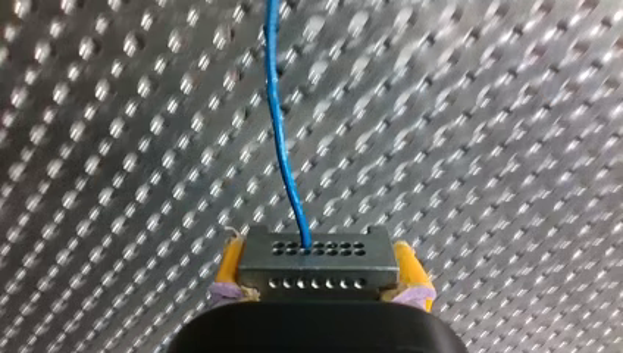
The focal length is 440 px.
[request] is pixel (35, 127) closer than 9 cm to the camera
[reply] No
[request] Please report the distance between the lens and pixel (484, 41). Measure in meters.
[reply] Pixel (484, 41) sits about 0.201 m away.
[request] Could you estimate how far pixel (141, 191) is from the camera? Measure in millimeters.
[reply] Approximately 240 mm.
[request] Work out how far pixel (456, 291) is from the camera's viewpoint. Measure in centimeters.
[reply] It's roughly 29.0 cm from the lens.
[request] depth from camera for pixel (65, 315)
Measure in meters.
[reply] 0.290 m, roughly.
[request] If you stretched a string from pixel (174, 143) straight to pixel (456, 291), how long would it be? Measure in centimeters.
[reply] Roughly 19.8 cm in a straight line.
